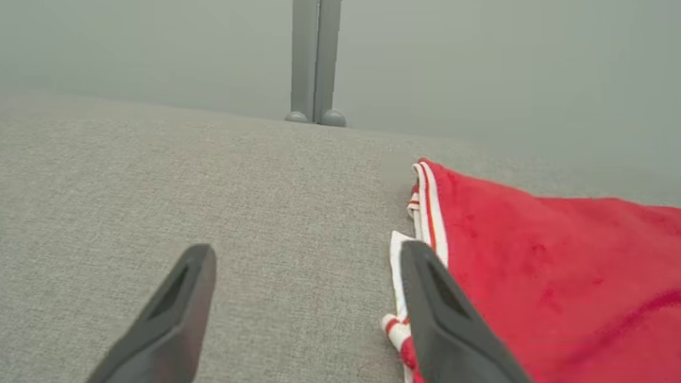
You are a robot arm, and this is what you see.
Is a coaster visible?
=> No
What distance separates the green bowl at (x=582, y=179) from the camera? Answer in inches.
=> I don't see a green bowl.
For this image, determine the depth of the spot at pixel (x=57, y=18). Answer in inches.
=> 28.3 inches
Report the depth value at the spot at pixel (x=262, y=135). Answer in inches.
=> 16.6 inches
Find the red cloth. Give the pixel, then the depth in inches.
=> (x=630, y=324), 9.2 inches
